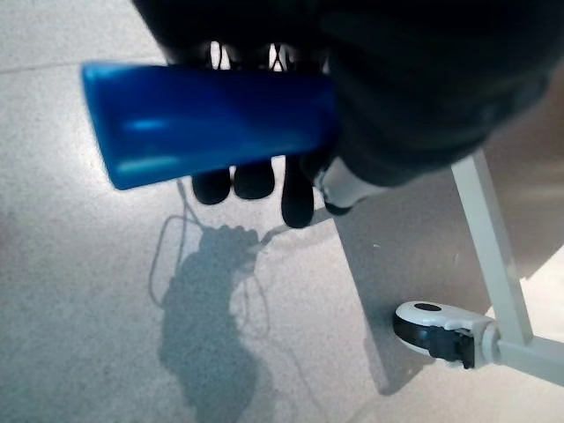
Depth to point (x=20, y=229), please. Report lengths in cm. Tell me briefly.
Relative to the camera, point (x=20, y=229) sits at a depth of 32 centimeters.
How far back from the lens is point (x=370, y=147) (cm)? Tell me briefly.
The estimated depth of point (x=370, y=147) from the camera is 7 centimeters.
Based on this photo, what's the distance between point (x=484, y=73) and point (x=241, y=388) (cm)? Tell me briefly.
In the real scene, point (x=484, y=73) and point (x=241, y=388) are separated by 46 centimeters, point to point.
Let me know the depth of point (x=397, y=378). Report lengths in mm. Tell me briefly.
In camera coordinates, point (x=397, y=378) has a depth of 536 millimeters.
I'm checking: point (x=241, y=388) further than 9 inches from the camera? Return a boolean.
true
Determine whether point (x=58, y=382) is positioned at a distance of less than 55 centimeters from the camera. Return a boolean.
true
